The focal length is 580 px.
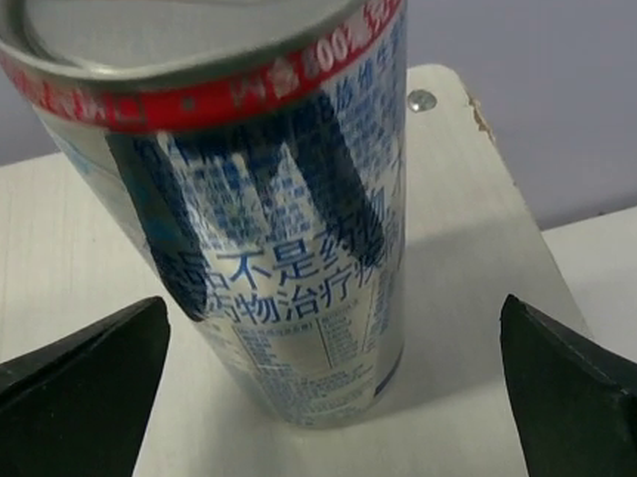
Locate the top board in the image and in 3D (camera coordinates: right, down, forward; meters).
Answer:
[0,259], at (-0.112, 0.007, 0.211)

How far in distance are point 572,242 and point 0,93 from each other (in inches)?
19.76

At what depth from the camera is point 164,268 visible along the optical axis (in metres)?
0.091

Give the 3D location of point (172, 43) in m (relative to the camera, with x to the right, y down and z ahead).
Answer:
(-0.015, -0.020, 0.061)

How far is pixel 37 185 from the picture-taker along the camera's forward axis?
22.7 cm

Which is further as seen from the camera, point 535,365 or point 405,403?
point 405,403

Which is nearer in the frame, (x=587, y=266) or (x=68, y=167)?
(x=68, y=167)

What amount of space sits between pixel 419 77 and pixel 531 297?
10.6cm

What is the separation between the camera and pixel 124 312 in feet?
0.432

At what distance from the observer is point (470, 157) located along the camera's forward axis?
0.211m

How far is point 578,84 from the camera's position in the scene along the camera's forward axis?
0.423 m

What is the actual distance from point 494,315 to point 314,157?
124 millimetres

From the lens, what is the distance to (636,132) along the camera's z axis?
0.490m

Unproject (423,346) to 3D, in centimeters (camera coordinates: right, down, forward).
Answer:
(3.2, 3.3, 17.5)

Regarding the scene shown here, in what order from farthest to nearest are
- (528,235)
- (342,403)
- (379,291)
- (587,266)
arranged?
(587,266) → (528,235) → (342,403) → (379,291)

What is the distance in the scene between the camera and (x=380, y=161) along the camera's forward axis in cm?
8.5

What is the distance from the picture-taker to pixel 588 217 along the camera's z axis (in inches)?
23.38

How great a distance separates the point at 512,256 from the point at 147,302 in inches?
4.52
